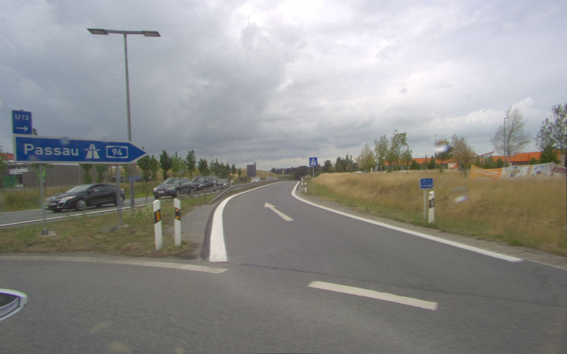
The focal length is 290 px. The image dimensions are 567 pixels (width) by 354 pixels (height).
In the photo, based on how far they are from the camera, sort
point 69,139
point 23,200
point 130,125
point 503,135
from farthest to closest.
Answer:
point 503,135 > point 23,200 > point 130,125 > point 69,139

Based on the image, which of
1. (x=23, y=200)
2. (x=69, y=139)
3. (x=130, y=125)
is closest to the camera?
(x=69, y=139)

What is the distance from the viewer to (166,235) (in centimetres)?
778

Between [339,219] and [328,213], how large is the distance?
151cm

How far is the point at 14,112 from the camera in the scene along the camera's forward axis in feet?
26.2

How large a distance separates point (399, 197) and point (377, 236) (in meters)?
11.4

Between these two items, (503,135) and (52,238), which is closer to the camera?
(52,238)

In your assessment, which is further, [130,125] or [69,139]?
[130,125]

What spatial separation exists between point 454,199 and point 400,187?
6.35 metres

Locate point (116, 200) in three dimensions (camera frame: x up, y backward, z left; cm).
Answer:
(-104, -1767, 1021)

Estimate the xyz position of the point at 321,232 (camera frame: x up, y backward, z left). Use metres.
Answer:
(-1.30, -7.89, -1.01)

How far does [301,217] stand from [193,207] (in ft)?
22.3

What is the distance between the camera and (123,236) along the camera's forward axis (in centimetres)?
781

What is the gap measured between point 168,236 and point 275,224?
10.4 feet

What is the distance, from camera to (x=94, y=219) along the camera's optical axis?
11.3 metres

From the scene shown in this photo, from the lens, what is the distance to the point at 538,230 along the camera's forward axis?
681 cm

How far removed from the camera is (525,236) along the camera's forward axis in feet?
21.1

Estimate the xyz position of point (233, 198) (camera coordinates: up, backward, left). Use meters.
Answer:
(-1.07, -19.52, 3.37)

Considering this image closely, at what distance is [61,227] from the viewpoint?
923 centimetres

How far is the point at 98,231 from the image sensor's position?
28.4 ft

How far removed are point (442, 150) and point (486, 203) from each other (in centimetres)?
2934

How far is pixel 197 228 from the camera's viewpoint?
8675mm
